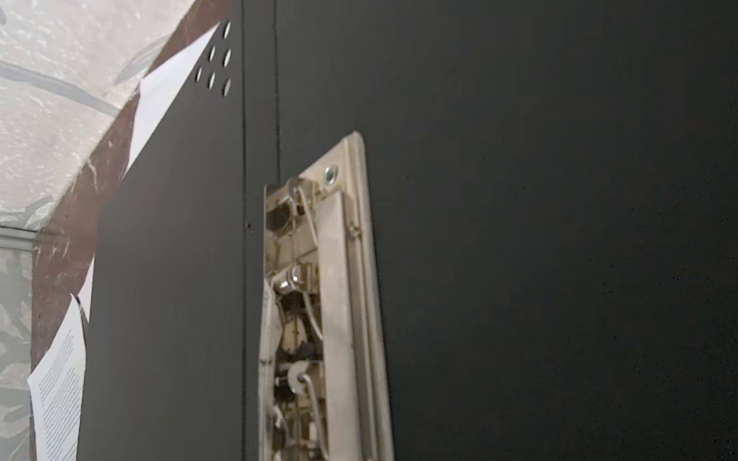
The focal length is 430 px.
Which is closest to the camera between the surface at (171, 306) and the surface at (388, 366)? surface at (388, 366)
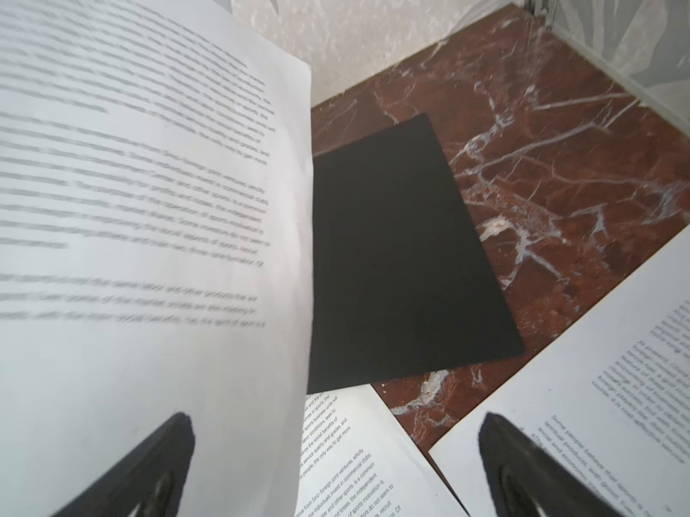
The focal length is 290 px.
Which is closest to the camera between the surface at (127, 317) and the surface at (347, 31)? surface at (127, 317)
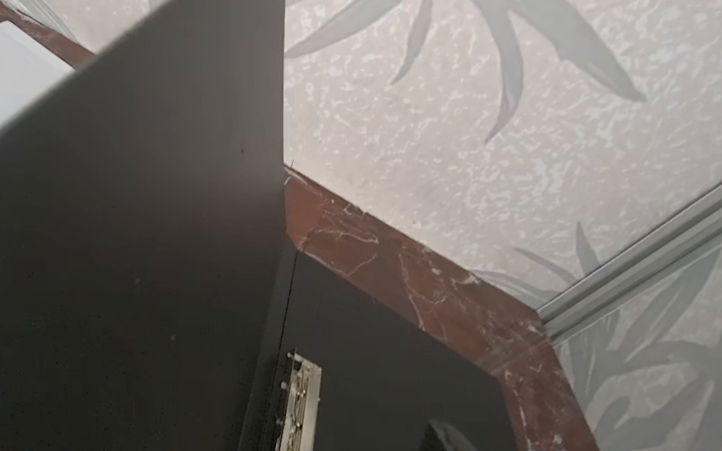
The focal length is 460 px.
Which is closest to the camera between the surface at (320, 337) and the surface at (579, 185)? surface at (320, 337)
